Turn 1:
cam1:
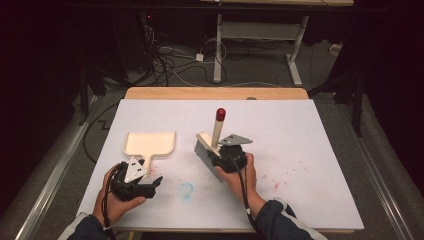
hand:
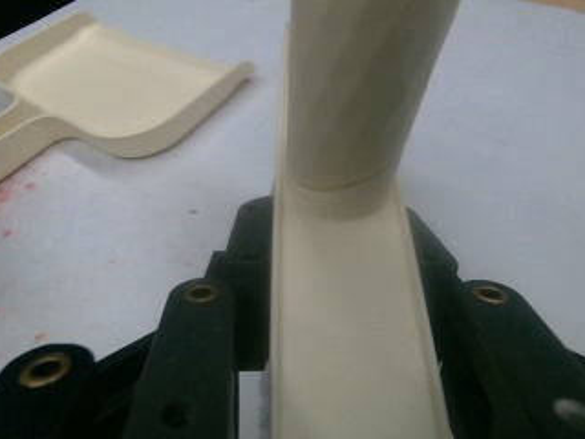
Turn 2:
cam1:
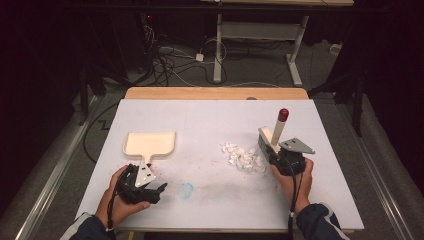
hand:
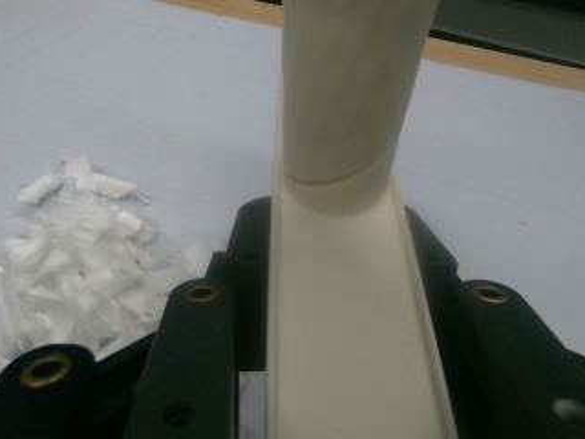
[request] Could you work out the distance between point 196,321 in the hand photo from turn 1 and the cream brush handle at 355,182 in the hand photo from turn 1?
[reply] 1.8 inches
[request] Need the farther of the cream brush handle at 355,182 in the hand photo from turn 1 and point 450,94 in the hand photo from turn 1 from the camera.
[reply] Point 450,94 in the hand photo from turn 1
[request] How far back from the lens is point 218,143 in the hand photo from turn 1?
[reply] 8.8 inches
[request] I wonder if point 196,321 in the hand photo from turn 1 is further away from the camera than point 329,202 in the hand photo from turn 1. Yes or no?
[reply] No
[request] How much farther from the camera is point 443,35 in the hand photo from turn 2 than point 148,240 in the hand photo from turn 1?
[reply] 50.7 inches
